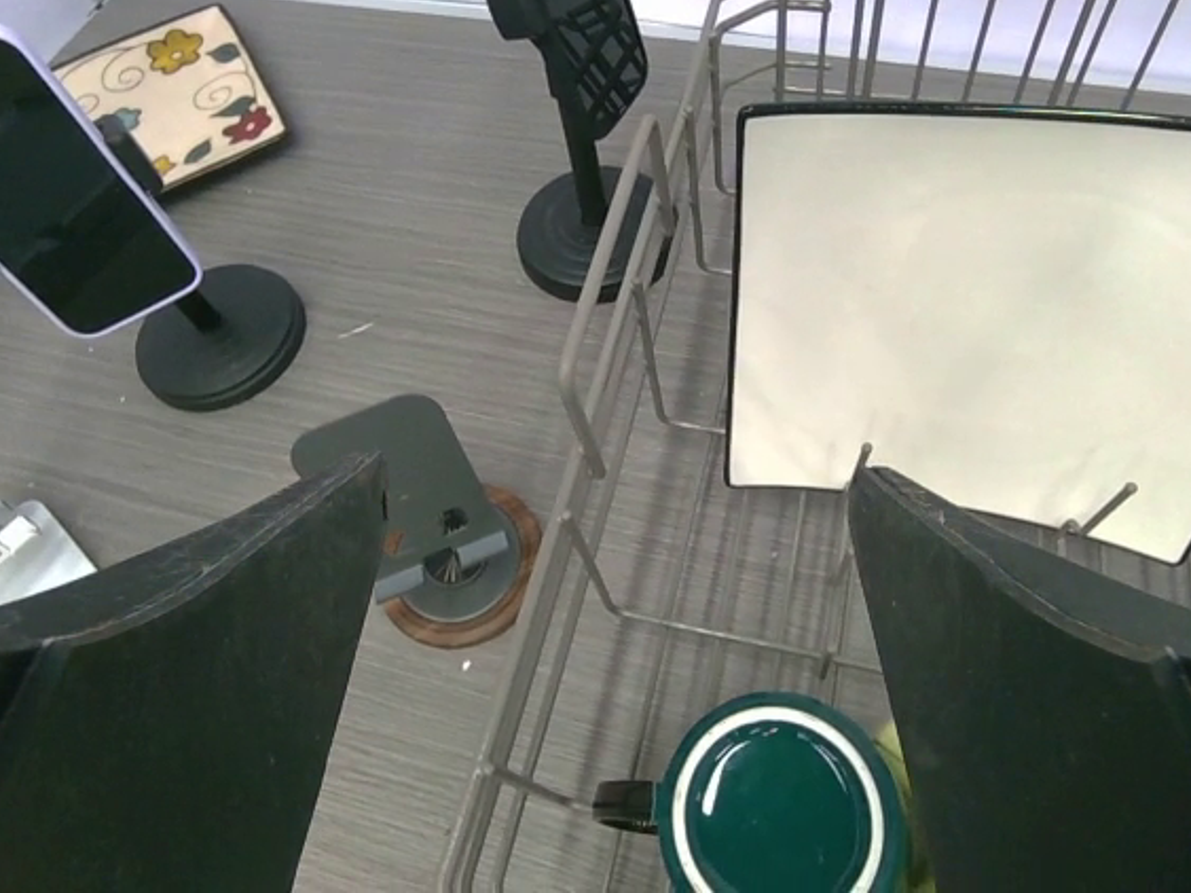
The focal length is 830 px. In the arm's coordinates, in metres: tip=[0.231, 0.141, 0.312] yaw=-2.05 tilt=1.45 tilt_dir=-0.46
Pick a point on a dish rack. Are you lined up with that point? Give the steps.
Dish rack: at (684, 591)
Where the gripper would land if lowered vertically: (699, 757)
Offset right in the picture ≈ -0.005 m
Offset up in the picture ≈ 0.081 m
Picture right, in the arm's axes = (cos(yaw), sin(yaw)) = (cos(-2.05), sin(-2.05)) = (-0.461, -0.887)
Picture up, in the arm's axes = (-sin(yaw), cos(yaw)) = (0.887, -0.461)
Move = offset right × picture right + offset up × picture up = -0.005 × (-0.461, -0.887) + 0.081 × (0.887, -0.461) = (0.074, -0.033) m
Goal = tip + move = (0.231, 0.141) + (0.074, -0.033) = (0.305, 0.108) m
Distance to move = √(0.074² + (-0.033)²) = 0.081 m
Lined up (within 0.02 m)? 0.081 ≥ 0.02, so no
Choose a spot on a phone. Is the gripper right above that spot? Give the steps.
Phone: at (45, 199)
Where the gripper would land if lowered vertically: (699, 757)
Offset right in the picture ≈ -0.283 m
Offset up in the picture ≈ 0.210 m
Picture right, in the arm's axes = (cos(yaw), sin(yaw)) = (cos(-2.05), sin(-2.05)) = (-0.461, -0.887)
Picture up, in the arm's axes = (-sin(yaw), cos(yaw)) = (0.887, -0.461)
Move = offset right × picture right + offset up × picture up = -0.283 × (-0.461, -0.887) + 0.210 × (0.887, -0.461) = (0.317, 0.154) m
Goal = tip + move = (0.231, 0.141) + (0.317, 0.154) = (0.548, 0.295) m
Distance to move = √(0.317² + 0.154²) = 0.352 m
Lined up (within 0.02 m)? 0.352 ≥ 0.02, so no
